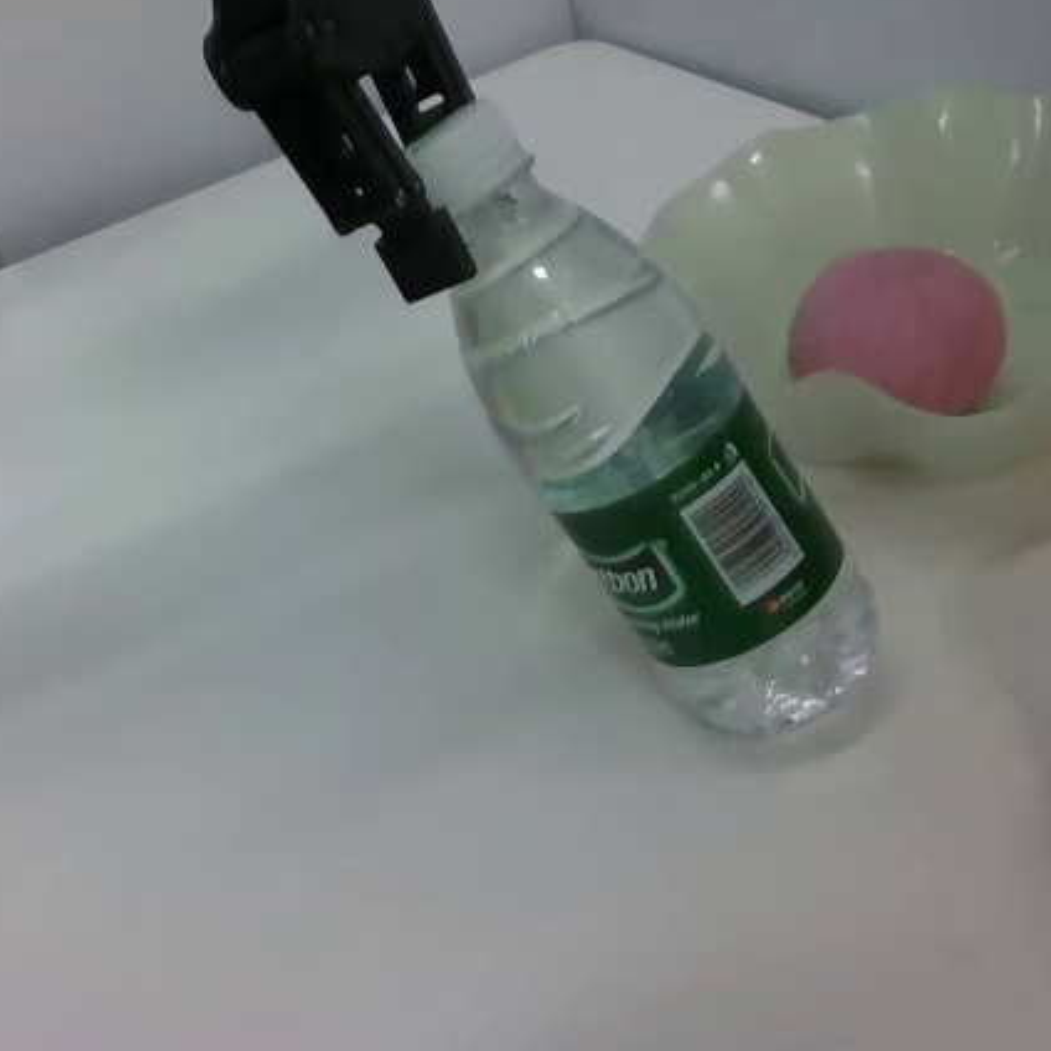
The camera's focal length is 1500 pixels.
From the image, the width of the bottle cap @ (469, 157) is estimated at 1.0 in.
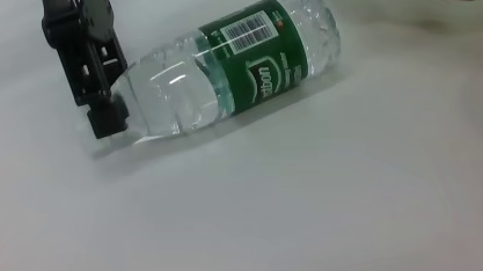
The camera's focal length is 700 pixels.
From the image, the width of the bottle @ (254, 55) is estimated at 2.3 in.
